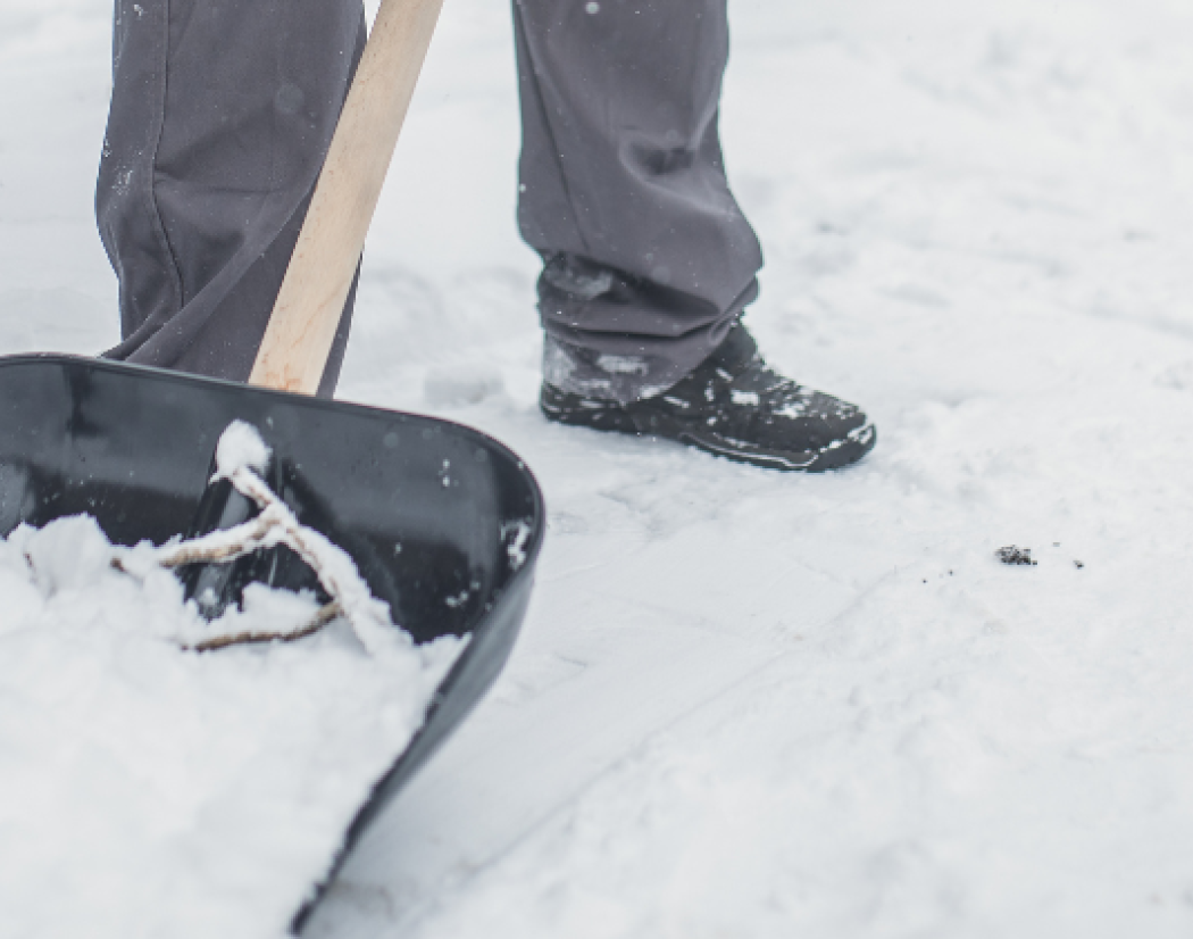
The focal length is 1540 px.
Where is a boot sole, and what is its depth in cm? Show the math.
Location: (718, 442)
Opposite edges: (544, 414), (861, 457)
Apparent span = √((861 - 544)² + (457 - 414)²) = 320 px
Real span ≈ 27.5 cm
Depth = focal length × real span / apparent span = 1540 × 27.5 / 320 = 132.3 cm
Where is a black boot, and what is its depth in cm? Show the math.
Location: (733, 413)
Opposite edges: (540, 396), (874, 428)
Apparent span = √((874 - 540)² + (428 - 396)²) = 336 px
Real span ≈ 29.3 cm
Depth = focal length × real span / apparent span = 1540 × 29.3 / 336 = 134.3 cm
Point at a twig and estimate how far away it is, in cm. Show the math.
Location: (265, 637)
Opposite edges: (184, 650), (342, 615)
Apparent span = √((342 - 184)² + (650 - 615)²) = 162 px
Real span ≈ 10.1 cm
Depth = focal length × real span / apparent span = 1540 × 10.1 / 162 = 96.0 cm
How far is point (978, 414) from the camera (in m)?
1.383
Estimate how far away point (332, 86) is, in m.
1.164
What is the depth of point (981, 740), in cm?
96.0
